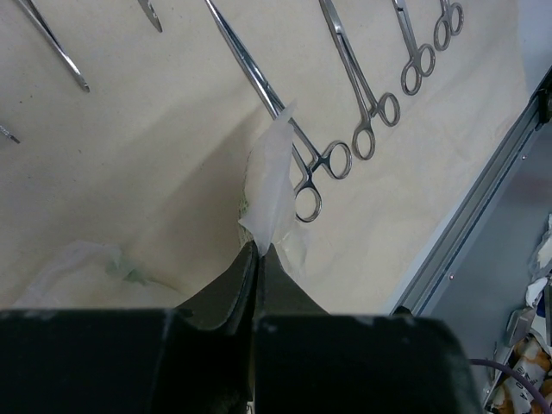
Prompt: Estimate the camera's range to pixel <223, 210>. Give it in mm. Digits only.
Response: 210

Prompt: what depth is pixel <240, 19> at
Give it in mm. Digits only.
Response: 190

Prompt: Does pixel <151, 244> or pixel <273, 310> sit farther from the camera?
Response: pixel <151, 244>

